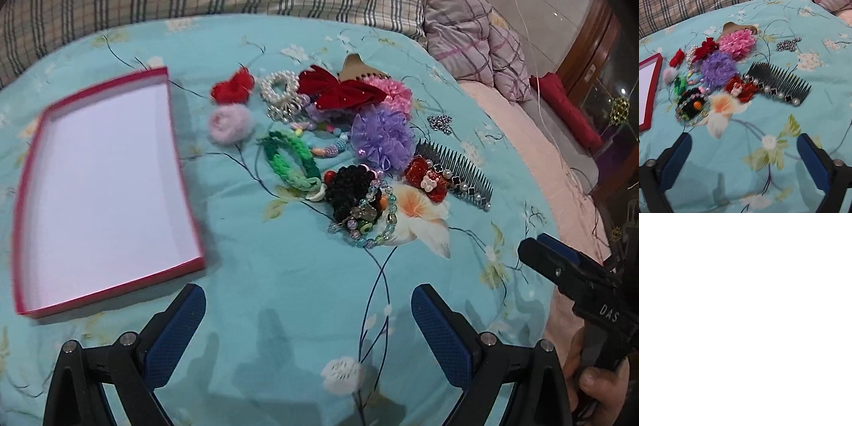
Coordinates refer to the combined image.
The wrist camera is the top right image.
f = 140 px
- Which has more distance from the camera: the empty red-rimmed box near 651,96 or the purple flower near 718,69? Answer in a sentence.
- When the purple flower near 718,69 and the empty red-rimmed box near 651,96 are compared by camera distance, the farther is the empty red-rimmed box.
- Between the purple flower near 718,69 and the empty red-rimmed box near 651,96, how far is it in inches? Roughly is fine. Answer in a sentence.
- A straight line from the empty red-rimmed box near 651,96 to the purple flower near 718,69 would be 8 inches long.
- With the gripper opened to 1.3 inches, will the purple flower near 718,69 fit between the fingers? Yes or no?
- no
